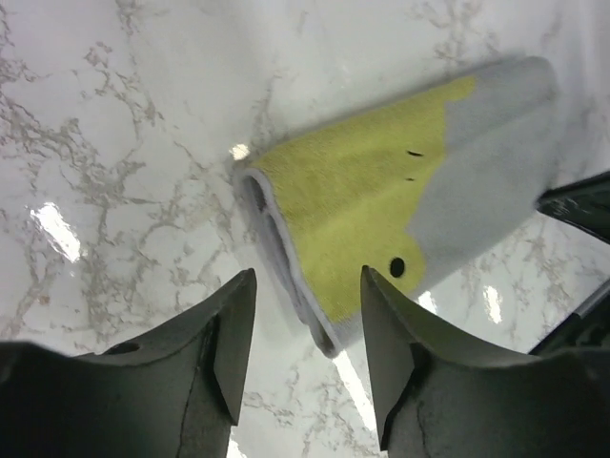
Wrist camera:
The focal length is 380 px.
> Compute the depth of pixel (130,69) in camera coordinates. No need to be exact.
Around 0.18 m.
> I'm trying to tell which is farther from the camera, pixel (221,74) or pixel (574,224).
Pixel (574,224).
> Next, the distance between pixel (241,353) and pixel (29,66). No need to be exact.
Around 0.16 m.
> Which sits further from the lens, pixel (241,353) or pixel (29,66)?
Pixel (29,66).
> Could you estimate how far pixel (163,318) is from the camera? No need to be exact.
Around 0.21 m.
